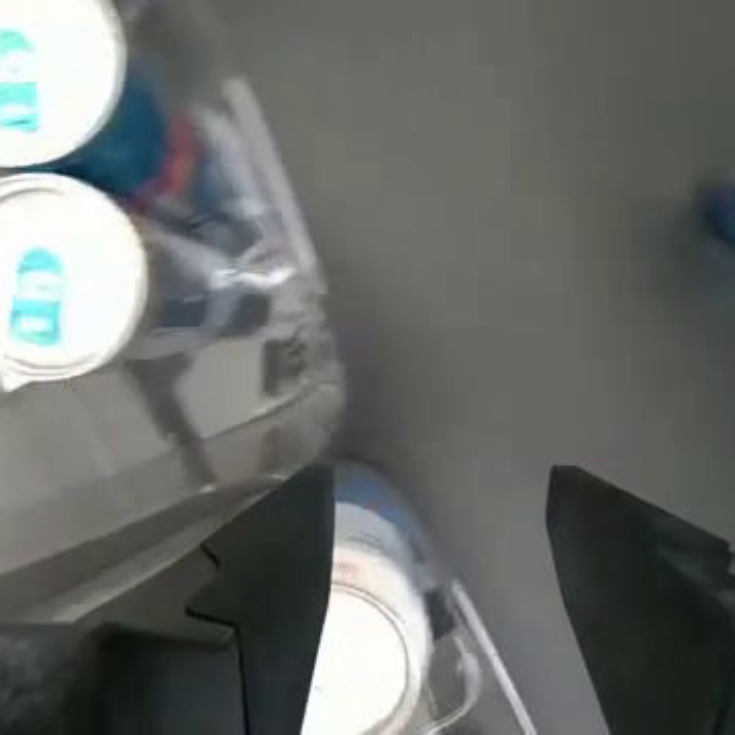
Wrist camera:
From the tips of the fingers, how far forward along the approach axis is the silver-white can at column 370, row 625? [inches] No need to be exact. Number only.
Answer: 2
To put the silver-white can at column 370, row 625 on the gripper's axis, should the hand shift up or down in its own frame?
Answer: down
